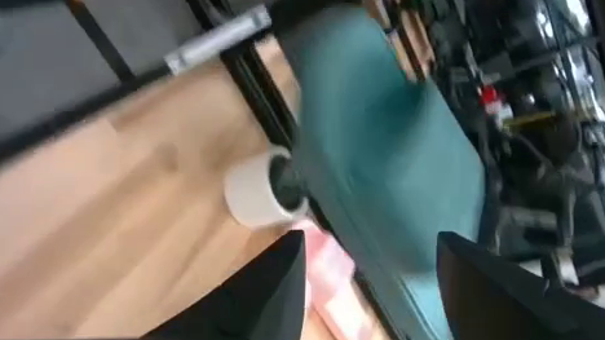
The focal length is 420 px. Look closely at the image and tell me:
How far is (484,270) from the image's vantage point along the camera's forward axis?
0.263 ft

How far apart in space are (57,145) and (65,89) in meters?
0.061

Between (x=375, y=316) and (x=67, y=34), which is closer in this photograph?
(x=67, y=34)

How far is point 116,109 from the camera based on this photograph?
0.481 m

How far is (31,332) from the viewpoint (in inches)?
13.76

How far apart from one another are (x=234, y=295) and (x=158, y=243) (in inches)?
16.94

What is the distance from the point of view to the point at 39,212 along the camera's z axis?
38.3 cm

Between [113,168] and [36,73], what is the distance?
0.361 ft

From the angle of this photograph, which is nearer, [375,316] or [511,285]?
[511,285]

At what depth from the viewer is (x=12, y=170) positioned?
0.376 m

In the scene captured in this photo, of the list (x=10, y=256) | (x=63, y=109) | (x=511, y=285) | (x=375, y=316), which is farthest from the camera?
(x=375, y=316)

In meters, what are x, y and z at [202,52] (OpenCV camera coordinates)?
(-0.132, -0.158, 0.582)

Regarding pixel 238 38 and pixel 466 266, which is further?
pixel 238 38

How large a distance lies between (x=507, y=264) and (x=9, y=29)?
47.0cm

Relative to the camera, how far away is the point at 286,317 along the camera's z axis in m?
0.080

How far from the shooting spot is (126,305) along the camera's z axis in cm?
42.1

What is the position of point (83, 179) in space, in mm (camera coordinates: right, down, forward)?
(-209, 9, 425)

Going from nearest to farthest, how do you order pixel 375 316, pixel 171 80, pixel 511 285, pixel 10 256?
pixel 511 285
pixel 10 256
pixel 171 80
pixel 375 316

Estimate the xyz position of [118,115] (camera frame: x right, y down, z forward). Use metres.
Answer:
(-0.199, -0.059, 0.480)

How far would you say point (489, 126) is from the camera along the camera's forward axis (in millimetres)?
366

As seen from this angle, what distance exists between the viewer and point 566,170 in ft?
1.181

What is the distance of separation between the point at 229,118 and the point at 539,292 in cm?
59.2

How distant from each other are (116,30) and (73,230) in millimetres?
243
